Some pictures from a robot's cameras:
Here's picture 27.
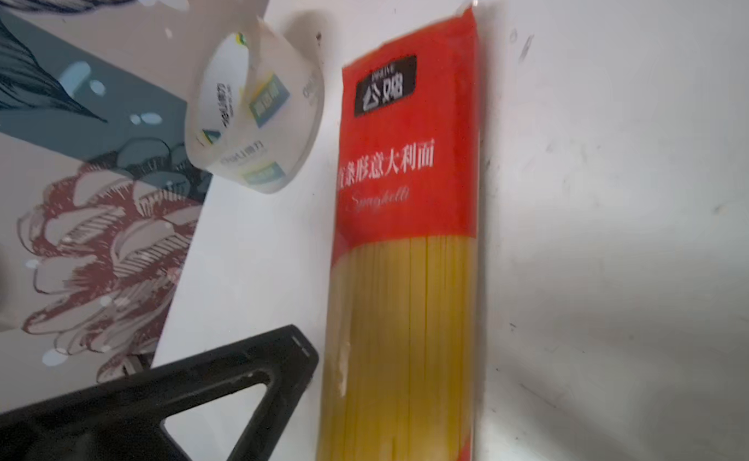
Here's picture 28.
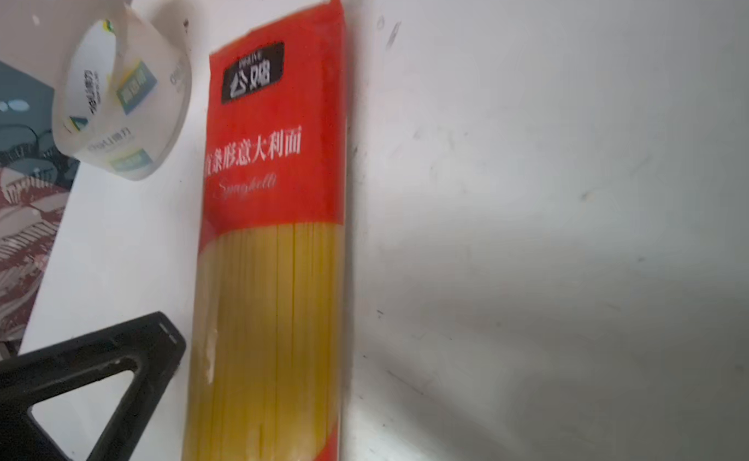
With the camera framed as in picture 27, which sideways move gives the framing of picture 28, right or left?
Right
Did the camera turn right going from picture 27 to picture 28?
Yes
